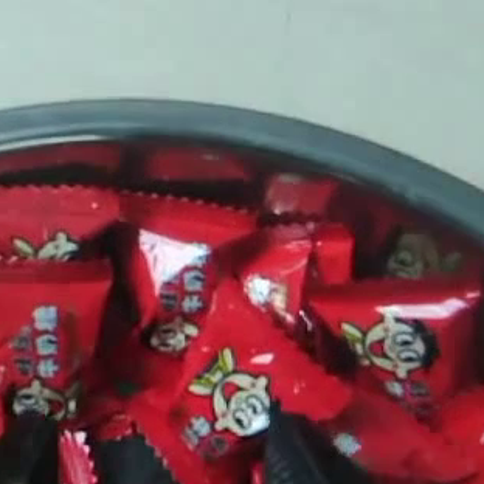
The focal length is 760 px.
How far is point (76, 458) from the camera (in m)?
0.14
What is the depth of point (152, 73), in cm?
17.7
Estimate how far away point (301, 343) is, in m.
0.14
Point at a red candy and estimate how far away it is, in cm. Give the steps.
Location: (25, 222)
Opposite edges: (34, 186), (34, 259)
Apparent size = 259 − 186 = 73 px
Physical size ≈ 1.3 cm
Distance from the camera = focal length × physical size ÷ apparent size = 760 × 1.3 ÷ 73 = 13.5 cm
